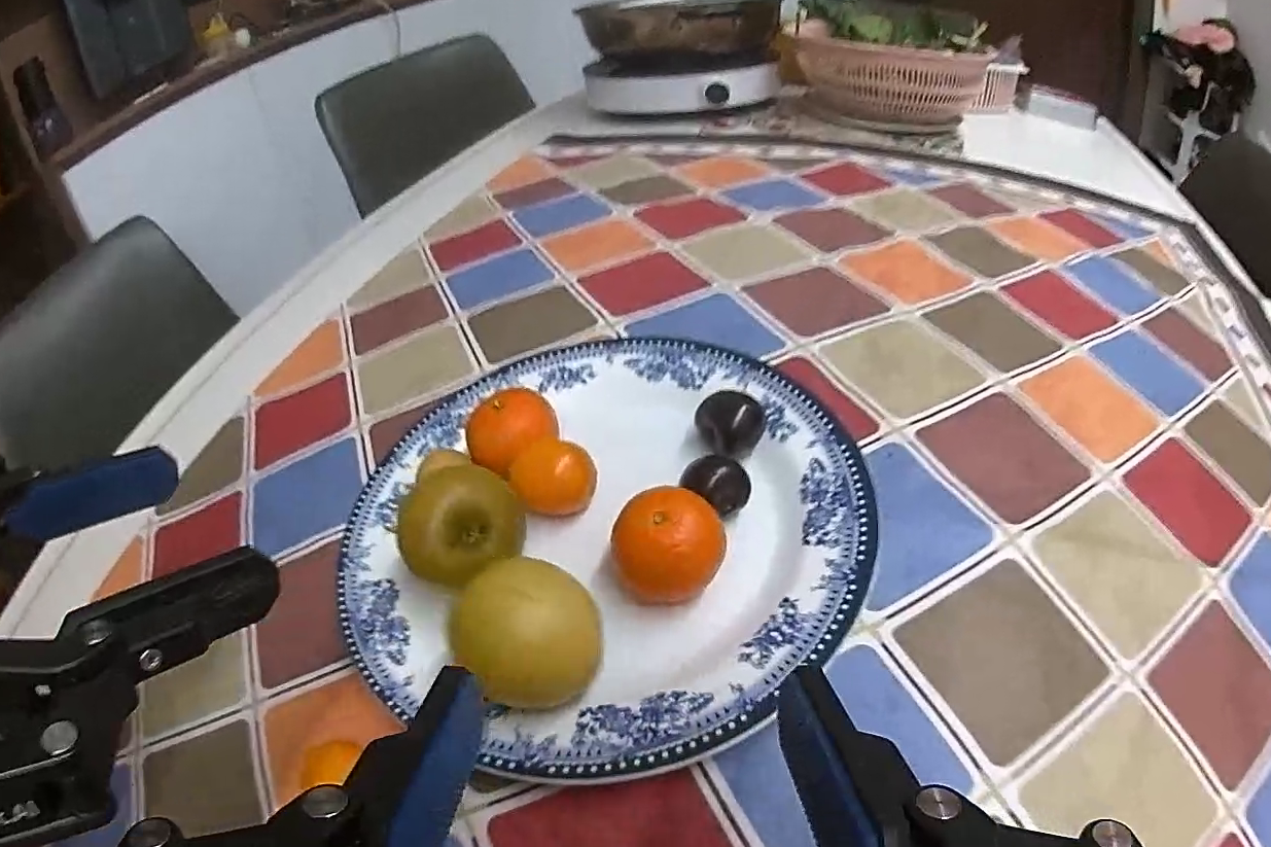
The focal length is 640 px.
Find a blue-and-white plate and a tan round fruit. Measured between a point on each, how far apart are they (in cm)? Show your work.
Blue-and-white plate: pixel (692, 674), depth ~ 20.4 cm
Tan round fruit: pixel (526, 628), depth ~ 18.1 cm
Gap in the image plane ~ 5.4 cm
Depth gap = 20.4 - 18.1 = 2.3 cm
Straight-line distance = sqrt(gap in the image plane**2 + depth gap**2) = sqrt(5.4**2 + 2.3**2) = 5.9 cm
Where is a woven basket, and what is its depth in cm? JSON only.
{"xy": [897, 84], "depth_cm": 49.2}
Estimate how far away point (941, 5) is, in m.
1.403
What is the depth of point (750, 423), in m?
0.256
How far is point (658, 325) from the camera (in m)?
0.350
